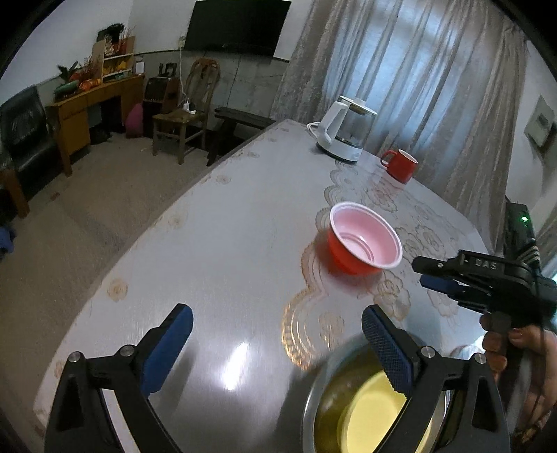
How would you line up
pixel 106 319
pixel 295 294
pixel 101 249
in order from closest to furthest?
pixel 106 319
pixel 295 294
pixel 101 249

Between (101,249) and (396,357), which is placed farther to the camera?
(101,249)

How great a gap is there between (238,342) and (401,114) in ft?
6.157

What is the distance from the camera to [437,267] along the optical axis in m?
0.173

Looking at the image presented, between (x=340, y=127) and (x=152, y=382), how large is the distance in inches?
23.44

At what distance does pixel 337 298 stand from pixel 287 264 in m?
0.075

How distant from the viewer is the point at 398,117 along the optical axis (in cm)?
130.1

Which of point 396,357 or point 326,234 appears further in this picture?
point 326,234

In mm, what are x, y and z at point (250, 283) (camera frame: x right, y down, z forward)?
(-30, 44, 232)

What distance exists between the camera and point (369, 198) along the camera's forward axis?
1.450 feet

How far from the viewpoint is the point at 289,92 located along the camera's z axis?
1466 mm

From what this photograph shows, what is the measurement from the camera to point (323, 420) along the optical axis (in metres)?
0.147

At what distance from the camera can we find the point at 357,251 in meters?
0.311

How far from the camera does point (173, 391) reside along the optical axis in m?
0.137

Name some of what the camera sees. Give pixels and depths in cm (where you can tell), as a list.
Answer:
- yellow bowl (366,418)
- kettle (346,131): 49.1 cm
- metal basin (320,397)
- table (226,244): 25.8 cm
- red mug (400,166): 56.7 cm
- red bowl (364,239): 31.6 cm

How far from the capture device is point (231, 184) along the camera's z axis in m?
0.341

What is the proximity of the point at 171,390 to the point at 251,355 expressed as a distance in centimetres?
8.4

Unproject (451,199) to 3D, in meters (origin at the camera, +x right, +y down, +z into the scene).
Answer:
(1.498, -0.376, 1.361)
